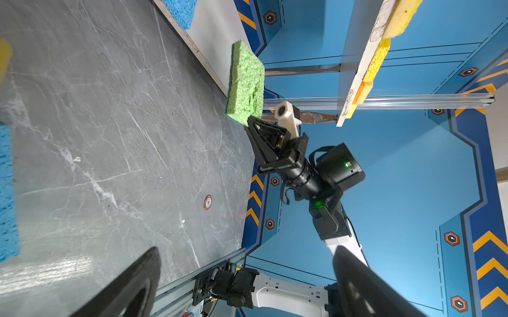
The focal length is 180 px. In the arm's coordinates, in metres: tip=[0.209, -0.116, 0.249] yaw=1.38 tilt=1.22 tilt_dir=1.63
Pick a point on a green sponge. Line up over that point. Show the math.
Green sponge: pixel (244, 106)
Spot straight below the gripper: (14, 190)
Offset right in the picture ~ 0.197 m
Offset up in the picture ~ 0.078 m
Picture right, in the arm's axes = (cos(yaw), sin(yaw)) = (cos(1.38), sin(1.38)) = (0.190, 0.982)
Picture up, in the arm's axes = (-sin(yaw), cos(yaw)) = (-0.982, 0.190)
Move = offset right * picture right + offset up * picture up = 0.197 * (0.190, 0.982) + 0.078 * (-0.982, 0.190) = (-0.039, 0.208) m
New position = tip + move = (0.209, -0.116) + (-0.039, 0.208) = (0.170, 0.092) m
Distance to move = sqrt((-0.039)**2 + 0.208**2) = 0.212 m
Lined up already (within 0.02 m)? 0.212 >= 0.02, so no
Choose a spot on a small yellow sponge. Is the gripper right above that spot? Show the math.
Small yellow sponge: pixel (401, 21)
Spot straight below the gripper: (14, 190)
Offset right in the picture ~ 0.211 m
Offset up in the picture ~ 0.167 m
Picture right, in the arm's axes = (cos(yaw), sin(yaw)) = (cos(1.38), sin(1.38)) = (0.190, 0.982)
Picture up, in the arm's axes = (-sin(yaw), cos(yaw)) = (-0.982, 0.190)
Move = offset right * picture right + offset up * picture up = 0.211 * (0.190, 0.982) + 0.167 * (-0.982, 0.190) = (-0.124, 0.239) m
New position = tip + move = (0.209, -0.116) + (-0.124, 0.239) = (0.085, 0.123) m
Distance to move = sqrt((-0.124)**2 + 0.239**2) = 0.269 m
Lined up (within 0.02 m)? 0.269 >= 0.02, so no
